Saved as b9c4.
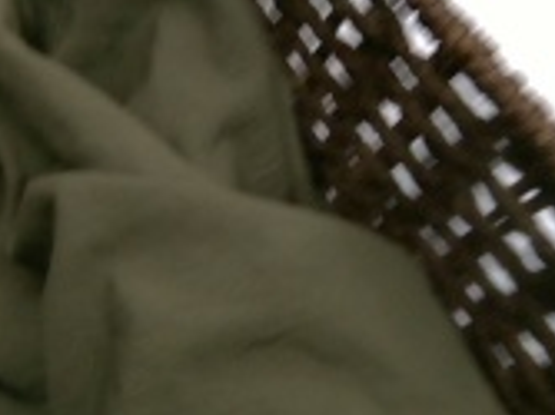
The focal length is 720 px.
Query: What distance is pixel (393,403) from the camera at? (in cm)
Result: 13 centimetres
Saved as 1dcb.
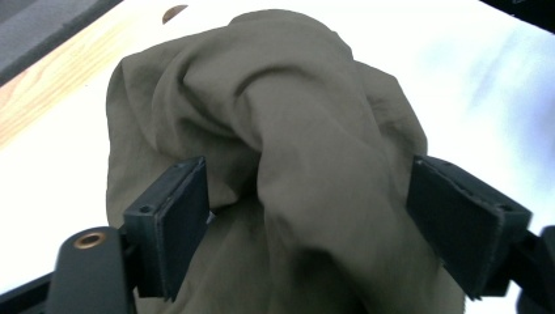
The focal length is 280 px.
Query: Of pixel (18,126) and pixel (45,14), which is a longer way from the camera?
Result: pixel (45,14)
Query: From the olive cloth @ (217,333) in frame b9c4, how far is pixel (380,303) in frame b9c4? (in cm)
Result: 3 centimetres
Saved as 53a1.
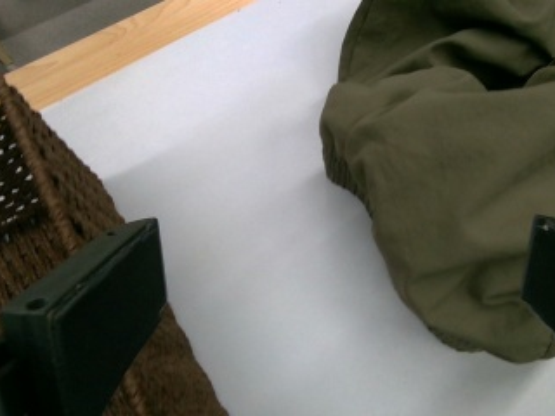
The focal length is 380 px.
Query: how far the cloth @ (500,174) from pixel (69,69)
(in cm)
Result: 41 centimetres
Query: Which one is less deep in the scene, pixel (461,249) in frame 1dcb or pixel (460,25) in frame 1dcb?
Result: pixel (461,249) in frame 1dcb
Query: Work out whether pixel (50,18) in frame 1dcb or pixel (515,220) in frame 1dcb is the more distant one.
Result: pixel (50,18) in frame 1dcb
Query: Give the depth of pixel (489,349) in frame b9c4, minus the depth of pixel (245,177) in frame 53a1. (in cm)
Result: -16 centimetres
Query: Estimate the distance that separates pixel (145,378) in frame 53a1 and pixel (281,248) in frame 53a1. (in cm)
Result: 15 centimetres
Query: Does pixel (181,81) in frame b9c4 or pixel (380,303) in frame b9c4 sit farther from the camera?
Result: pixel (181,81) in frame b9c4
